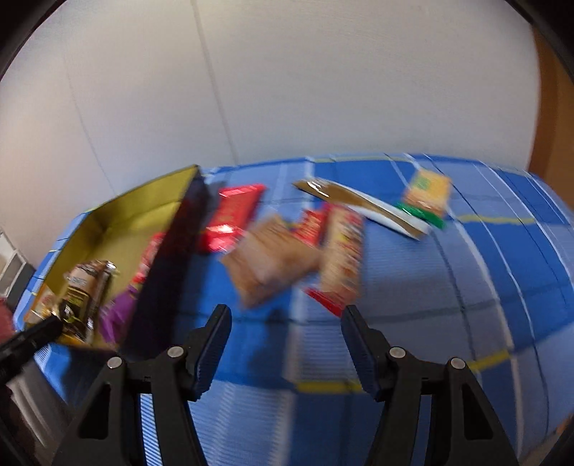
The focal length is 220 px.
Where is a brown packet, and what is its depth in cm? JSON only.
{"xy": [269, 259], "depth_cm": 15.8}
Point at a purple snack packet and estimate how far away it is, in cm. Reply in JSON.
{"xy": [116, 313], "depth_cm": 14.0}
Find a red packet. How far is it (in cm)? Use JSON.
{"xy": [238, 204], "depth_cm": 25.4}
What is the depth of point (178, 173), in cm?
29.0
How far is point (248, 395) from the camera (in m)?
0.119
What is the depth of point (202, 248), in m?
0.222
